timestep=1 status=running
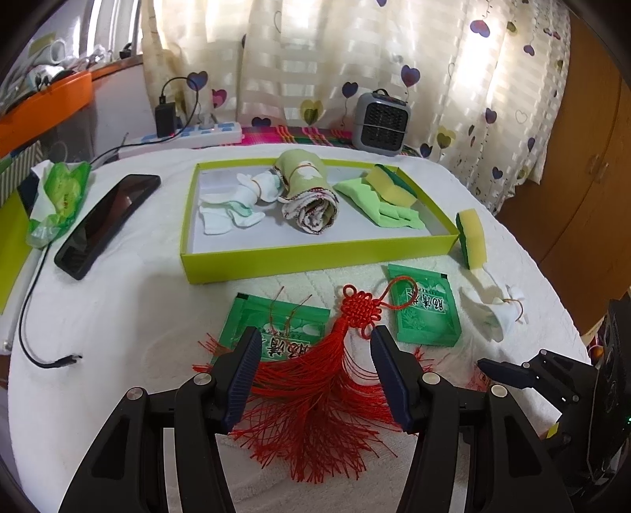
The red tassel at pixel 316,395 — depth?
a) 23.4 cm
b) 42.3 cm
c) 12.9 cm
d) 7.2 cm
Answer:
c
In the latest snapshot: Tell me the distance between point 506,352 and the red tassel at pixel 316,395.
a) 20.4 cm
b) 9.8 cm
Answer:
a
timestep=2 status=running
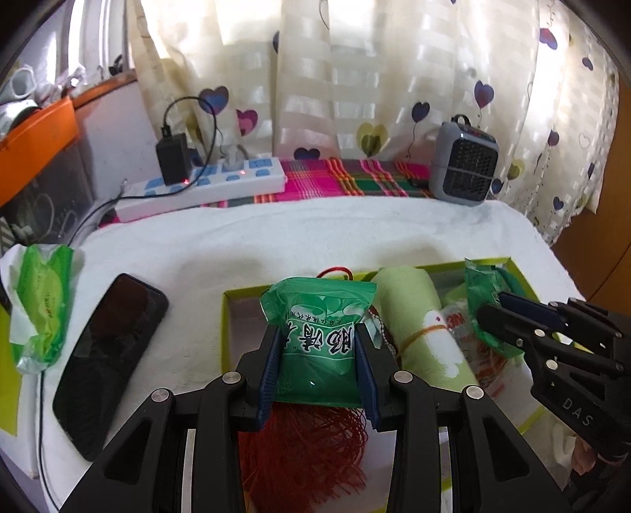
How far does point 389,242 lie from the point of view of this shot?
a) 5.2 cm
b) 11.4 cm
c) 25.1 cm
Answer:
c
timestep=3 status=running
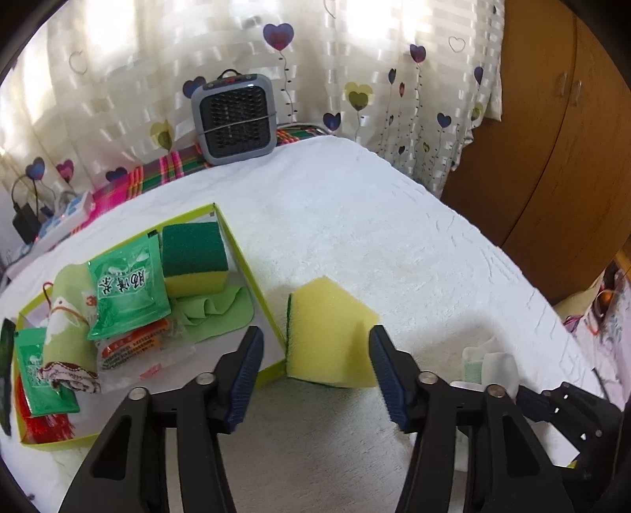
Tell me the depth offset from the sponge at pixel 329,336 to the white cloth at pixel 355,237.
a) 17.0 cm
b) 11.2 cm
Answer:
b
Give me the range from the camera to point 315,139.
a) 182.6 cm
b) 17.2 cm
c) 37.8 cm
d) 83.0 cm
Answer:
c
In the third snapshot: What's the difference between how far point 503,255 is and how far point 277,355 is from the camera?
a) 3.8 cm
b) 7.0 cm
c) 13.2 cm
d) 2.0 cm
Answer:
b
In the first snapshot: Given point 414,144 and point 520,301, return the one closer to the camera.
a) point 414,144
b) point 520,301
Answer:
b
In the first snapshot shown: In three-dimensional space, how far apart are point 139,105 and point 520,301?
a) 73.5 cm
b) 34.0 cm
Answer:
a
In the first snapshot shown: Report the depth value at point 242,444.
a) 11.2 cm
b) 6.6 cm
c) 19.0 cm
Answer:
a
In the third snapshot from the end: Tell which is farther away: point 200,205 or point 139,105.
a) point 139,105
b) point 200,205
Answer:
a
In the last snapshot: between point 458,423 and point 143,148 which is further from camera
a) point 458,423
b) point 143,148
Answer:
b
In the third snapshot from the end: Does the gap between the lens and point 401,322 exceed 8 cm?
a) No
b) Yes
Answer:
b
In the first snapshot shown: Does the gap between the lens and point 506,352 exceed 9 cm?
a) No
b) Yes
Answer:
b
